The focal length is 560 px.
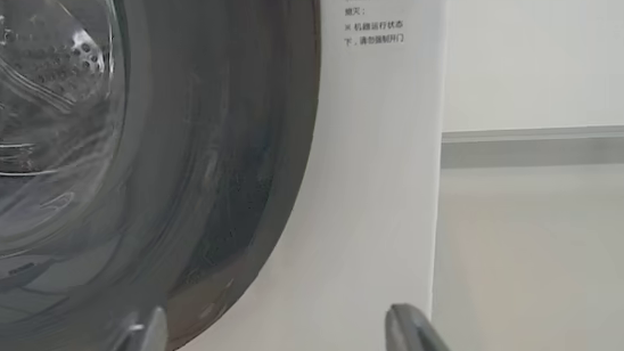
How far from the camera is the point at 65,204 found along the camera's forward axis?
0.363m

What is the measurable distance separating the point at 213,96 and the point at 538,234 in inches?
29.94

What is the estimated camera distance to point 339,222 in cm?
36.8

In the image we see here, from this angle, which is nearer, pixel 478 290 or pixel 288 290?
pixel 288 290

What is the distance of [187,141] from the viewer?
307 millimetres

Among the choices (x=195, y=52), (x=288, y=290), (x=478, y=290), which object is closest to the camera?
(x=195, y=52)

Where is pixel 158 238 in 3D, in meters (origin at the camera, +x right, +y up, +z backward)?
(-0.093, -0.038, -0.337)

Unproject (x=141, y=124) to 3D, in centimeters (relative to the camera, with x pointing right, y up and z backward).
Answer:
(-9.2, 2.7, -31.3)

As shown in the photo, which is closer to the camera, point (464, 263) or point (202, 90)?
point (202, 90)

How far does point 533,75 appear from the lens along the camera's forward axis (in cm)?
99.1

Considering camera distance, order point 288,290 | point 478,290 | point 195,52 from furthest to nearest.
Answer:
point 478,290
point 288,290
point 195,52

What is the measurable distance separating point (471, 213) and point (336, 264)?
0.664m

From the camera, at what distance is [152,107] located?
307 mm

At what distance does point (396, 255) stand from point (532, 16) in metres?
0.700

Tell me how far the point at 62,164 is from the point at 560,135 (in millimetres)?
903

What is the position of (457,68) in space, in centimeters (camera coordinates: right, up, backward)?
(24.1, 17.2, -100.3)

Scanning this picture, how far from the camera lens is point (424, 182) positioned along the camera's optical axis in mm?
353

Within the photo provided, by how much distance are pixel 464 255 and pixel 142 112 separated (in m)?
0.683

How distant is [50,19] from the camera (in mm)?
336

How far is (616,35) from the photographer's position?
947mm

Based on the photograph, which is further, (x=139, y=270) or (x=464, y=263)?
(x=464, y=263)

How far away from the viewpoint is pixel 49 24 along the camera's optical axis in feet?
1.110

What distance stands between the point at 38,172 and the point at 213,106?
157mm
